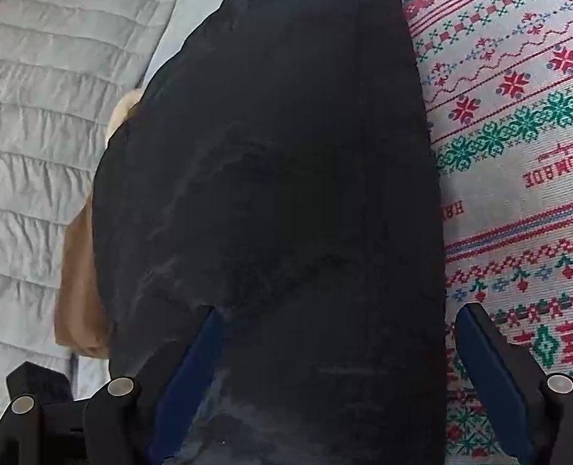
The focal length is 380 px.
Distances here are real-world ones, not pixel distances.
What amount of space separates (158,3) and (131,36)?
21.1 centimetres

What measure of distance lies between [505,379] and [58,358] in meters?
0.816

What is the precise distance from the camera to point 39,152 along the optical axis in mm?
763

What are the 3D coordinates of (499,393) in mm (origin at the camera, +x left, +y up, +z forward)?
(-49, -40, 73)

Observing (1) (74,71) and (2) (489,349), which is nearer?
(2) (489,349)

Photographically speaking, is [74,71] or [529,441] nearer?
[529,441]

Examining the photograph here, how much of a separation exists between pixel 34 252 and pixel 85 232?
1.026 ft

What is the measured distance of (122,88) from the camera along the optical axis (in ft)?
3.062

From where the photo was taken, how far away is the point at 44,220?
72.9 centimetres

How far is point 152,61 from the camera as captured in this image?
3.256 ft

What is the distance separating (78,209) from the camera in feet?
2.546

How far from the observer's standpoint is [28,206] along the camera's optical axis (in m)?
0.716

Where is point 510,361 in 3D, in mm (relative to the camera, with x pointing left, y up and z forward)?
(-52, -32, 75)

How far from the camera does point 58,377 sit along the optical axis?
0.342 m

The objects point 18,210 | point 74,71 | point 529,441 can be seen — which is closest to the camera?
point 529,441

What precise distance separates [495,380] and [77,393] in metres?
0.788

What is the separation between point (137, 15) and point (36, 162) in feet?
2.033

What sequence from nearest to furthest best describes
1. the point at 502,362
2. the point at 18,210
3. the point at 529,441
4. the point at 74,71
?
1. the point at 529,441
2. the point at 502,362
3. the point at 18,210
4. the point at 74,71

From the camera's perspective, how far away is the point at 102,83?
2.967ft

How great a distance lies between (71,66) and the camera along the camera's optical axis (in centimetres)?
86.4

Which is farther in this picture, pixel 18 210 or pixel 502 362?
pixel 18 210

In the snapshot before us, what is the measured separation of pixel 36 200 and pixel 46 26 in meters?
0.588

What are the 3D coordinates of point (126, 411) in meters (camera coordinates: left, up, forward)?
(0.035, -0.038, 0.069)
